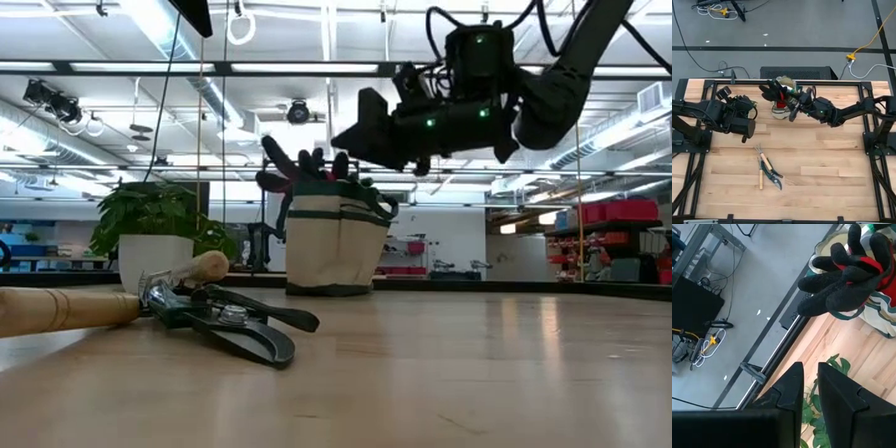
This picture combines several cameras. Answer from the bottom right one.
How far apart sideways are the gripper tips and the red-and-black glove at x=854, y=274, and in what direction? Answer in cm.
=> Right 7 centimetres.
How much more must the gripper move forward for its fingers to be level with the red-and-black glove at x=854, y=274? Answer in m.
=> 0.18 metres.
